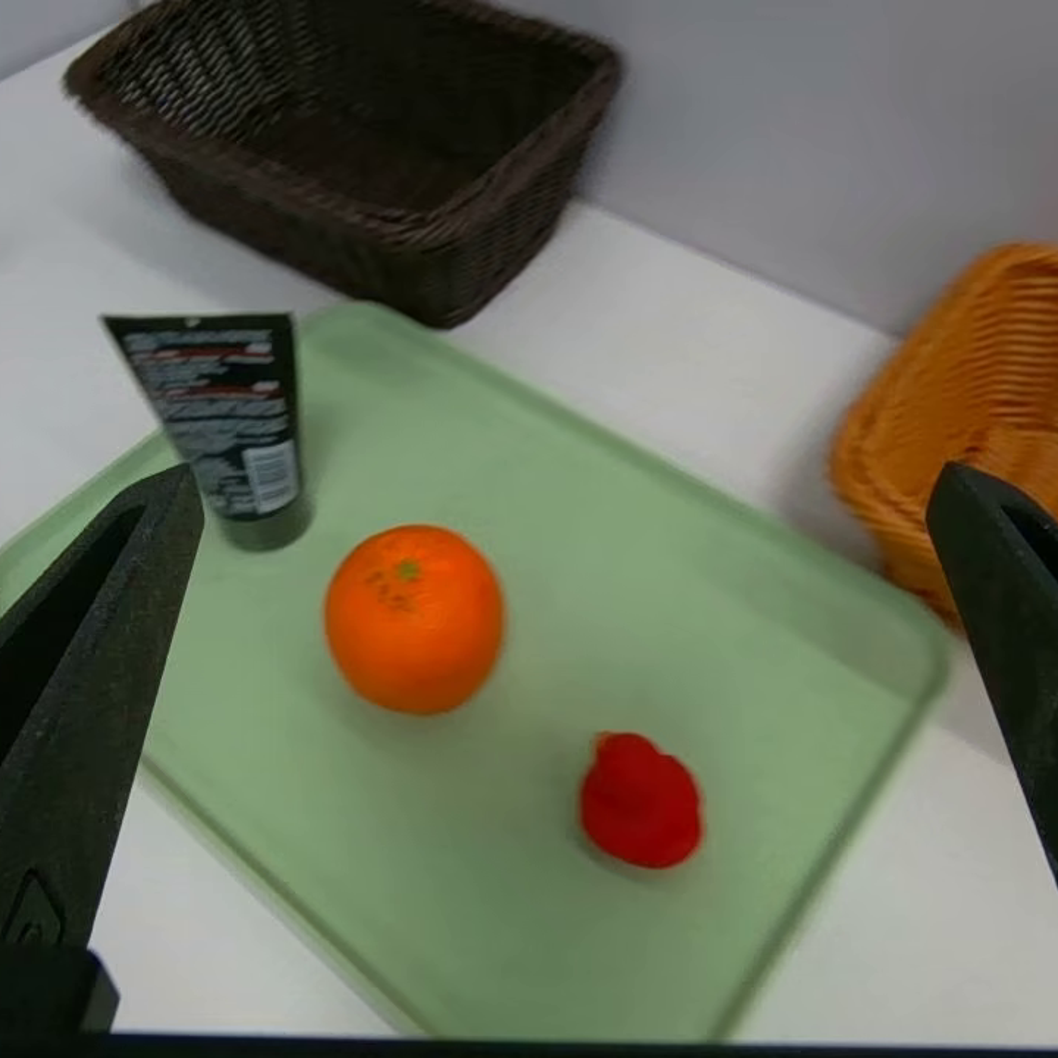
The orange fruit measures 2.7 inches across.
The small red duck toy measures 1.8 inches across.
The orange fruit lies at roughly 14.1 inches from the camera.
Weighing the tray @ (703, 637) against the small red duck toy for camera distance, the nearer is the small red duck toy.
